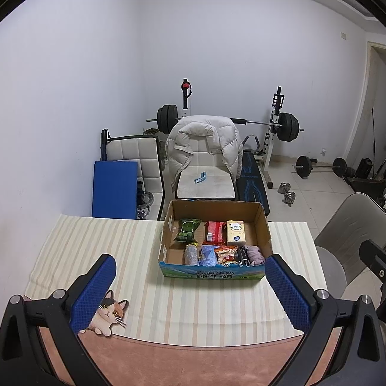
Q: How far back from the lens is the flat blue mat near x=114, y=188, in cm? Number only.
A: 108.6
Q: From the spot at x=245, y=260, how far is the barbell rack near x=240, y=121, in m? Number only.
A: 1.530
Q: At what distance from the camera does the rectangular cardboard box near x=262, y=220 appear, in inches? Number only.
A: 23.2
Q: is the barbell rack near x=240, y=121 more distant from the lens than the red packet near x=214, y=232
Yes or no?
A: yes
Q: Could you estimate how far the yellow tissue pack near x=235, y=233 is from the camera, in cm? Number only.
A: 60.7
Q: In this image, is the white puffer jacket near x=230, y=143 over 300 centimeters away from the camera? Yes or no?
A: no
